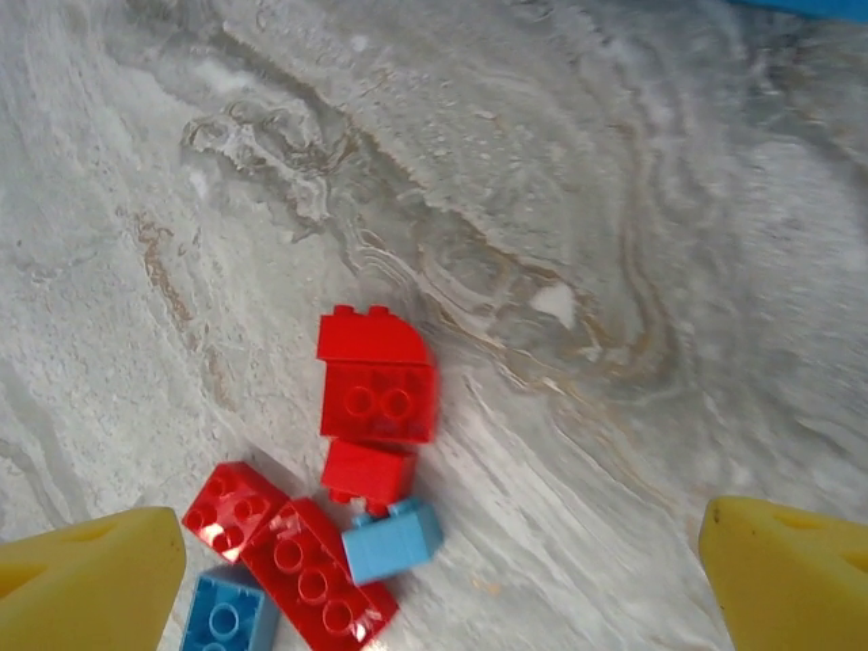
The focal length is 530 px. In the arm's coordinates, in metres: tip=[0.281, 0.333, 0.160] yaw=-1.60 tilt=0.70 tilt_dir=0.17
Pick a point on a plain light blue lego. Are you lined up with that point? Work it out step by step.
Plain light blue lego: pixel (384, 548)
Spot straight below the gripper: (496, 484)
Gap right in the picture ≈ -0.042 m
Gap up in the picture ≈ -0.021 m
Picture right, in the arm's axes = (cos(yaw), sin(yaw)) = (cos(-1.60), sin(-1.60)) = (-0.029, -1.000)
Picture up, in the arm's axes = (-sin(yaw), cos(yaw)) = (1.000, -0.029)
Move = gap right * picture right + gap up * picture up = -0.042 * (-0.029, -1.000) + (-0.021) * (1.000, -0.029) = (-0.020, 0.043) m
Goal = tip + move = (0.281, 0.333) + (-0.020, 0.043) = (0.261, 0.376) m
Length of the move = sqrt((-0.020)^2 + 0.043^2) = 0.047 m
Lined up (within 0.02 m)? 0.047 >= 0.02, so no
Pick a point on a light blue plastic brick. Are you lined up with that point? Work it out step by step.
Light blue plastic brick: pixel (233, 616)
Spot straight below the gripper: (496, 484)
Gap right in the picture ≈ -0.114 m
Gap up in the picture ≈ -0.052 m
Picture right, in the arm's axes = (cos(yaw), sin(yaw)) = (cos(-1.60), sin(-1.60)) = (-0.029, -1.000)
Picture up, in the arm's axes = (-sin(yaw), cos(yaw)) = (1.000, -0.029)
Move = gap right * picture right + gap up * picture up = -0.114 * (-0.029, -1.000) + (-0.052) * (1.000, -0.029) = (-0.049, 0.116) m
Goal = tip + move = (0.281, 0.333) + (-0.049, 0.116) = (0.232, 0.449) m
Length of the move = sqrt((-0.049)^2 + 0.116^2) = 0.126 m
Lined up (within 0.02 m)? 0.126 >= 0.02, so no
